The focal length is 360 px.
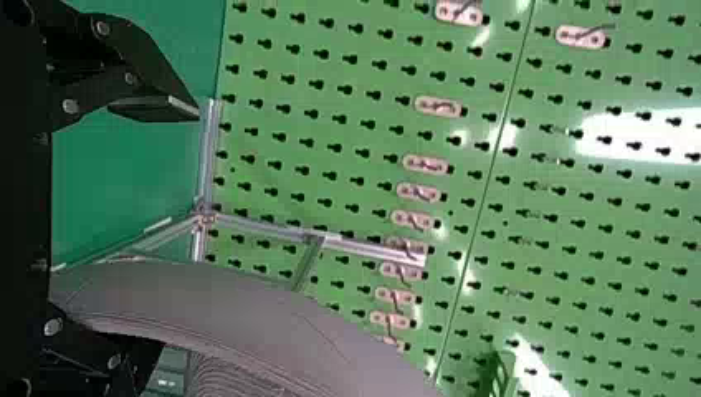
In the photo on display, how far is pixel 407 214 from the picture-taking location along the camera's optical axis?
0.64 m

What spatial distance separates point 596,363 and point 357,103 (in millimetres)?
658

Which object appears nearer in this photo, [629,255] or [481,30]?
[481,30]

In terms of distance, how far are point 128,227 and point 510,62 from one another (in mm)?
625

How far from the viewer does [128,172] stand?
1.443ft

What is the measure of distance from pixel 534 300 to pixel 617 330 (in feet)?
0.54

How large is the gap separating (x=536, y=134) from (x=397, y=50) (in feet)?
0.90

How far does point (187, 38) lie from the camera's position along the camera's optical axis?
505mm

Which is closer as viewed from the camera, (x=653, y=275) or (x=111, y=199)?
(x=111, y=199)

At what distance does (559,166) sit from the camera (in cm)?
60.9

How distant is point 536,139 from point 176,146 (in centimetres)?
58.4

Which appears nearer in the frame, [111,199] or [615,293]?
[111,199]

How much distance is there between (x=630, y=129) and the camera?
59.2 cm

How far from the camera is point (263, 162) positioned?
63.7 centimetres

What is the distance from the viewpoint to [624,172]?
61.9 cm

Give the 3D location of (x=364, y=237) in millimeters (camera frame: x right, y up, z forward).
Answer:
(28, -66, 651)

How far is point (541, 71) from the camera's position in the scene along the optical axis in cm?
58.4

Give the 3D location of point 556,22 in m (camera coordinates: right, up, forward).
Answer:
(0.333, 0.288, 0.569)

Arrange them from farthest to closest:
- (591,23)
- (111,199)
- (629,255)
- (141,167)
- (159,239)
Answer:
(629,255) → (591,23) → (159,239) → (141,167) → (111,199)

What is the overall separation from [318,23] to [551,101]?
1.346 ft

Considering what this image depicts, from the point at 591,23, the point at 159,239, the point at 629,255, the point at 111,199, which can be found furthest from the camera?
the point at 629,255

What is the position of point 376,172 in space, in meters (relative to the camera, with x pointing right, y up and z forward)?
(0.047, 0.050, 0.629)

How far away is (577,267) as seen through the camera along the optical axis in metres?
0.64
